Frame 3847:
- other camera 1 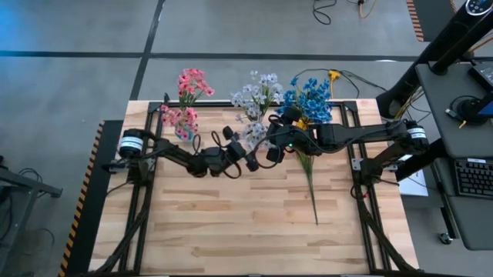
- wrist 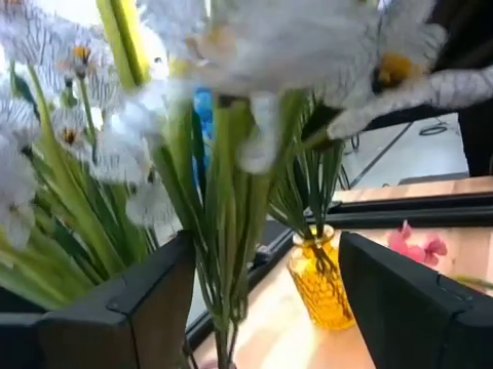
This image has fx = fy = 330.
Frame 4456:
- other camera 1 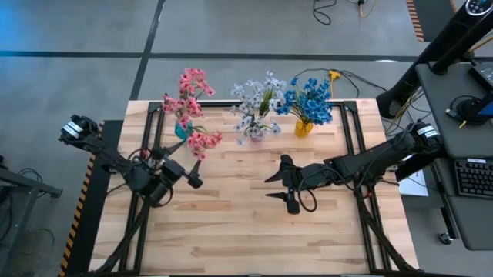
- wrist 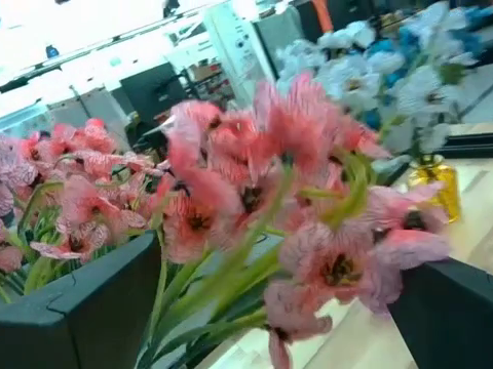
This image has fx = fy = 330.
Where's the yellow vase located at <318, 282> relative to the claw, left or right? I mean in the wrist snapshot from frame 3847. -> right
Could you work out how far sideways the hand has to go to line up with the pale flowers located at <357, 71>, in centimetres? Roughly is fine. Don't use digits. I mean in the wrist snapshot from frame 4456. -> right: seven centimetres
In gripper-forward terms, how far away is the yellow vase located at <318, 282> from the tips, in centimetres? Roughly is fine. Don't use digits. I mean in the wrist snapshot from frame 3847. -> nineteen centimetres
